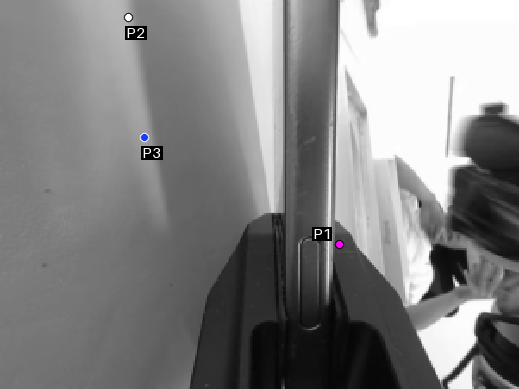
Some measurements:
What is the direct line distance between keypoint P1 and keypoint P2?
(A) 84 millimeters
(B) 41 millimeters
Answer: A
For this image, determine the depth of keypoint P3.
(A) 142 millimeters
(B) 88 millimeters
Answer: B
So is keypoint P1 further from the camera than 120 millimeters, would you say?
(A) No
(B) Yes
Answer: A
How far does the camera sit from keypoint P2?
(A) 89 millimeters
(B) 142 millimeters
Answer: A
